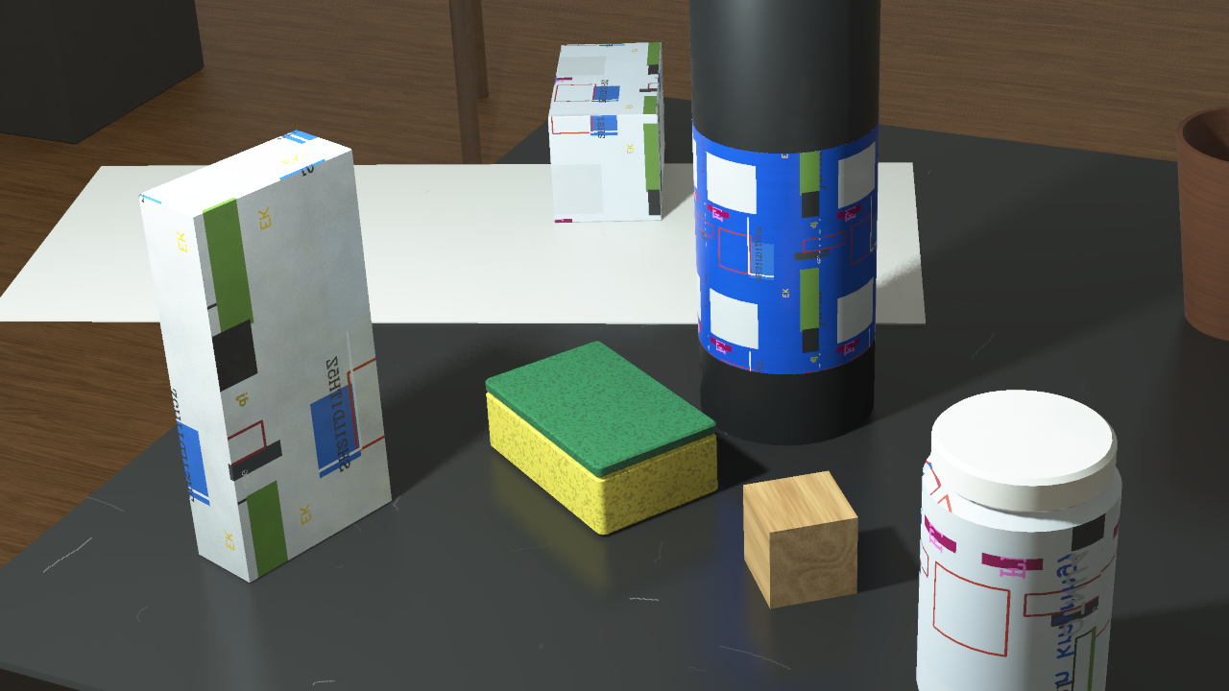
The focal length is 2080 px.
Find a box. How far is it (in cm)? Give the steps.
Location: (608, 132)
Edge pixels: (549, 134), (664, 131)
Size in the image = √((664 − 549)² + (134 − 131)²) = 115 px
Real size ≈ 6.7 cm
Depth = focal length × real size ÷ size in the image = 2080 × 6.7 ÷ 115 = 121.2 cm
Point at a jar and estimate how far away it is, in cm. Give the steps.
Location: (1018, 546)
Edge pixels: (921, 538), (1117, 544)
Size in the image = √((1117 − 921)² + (544 − 538)²) = 196 px
Real size ≈ 7.3 cm
Depth = focal length × real size ÷ size in the image = 2080 × 7.3 ÷ 196 = 77.5 cm
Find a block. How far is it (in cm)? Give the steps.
Location: (800, 539)
Edge pixels: (791, 477), (811, 601)
Size in the image = √((811 − 791)² + (601 − 477)²) = 126 px
Real size ≈ 5.5 cm
Depth = focal length × real size ÷ size in the image = 2080 × 5.5 ÷ 126 = 90.8 cm
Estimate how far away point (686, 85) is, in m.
3.38
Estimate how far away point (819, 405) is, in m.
1.01
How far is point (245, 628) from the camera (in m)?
0.91
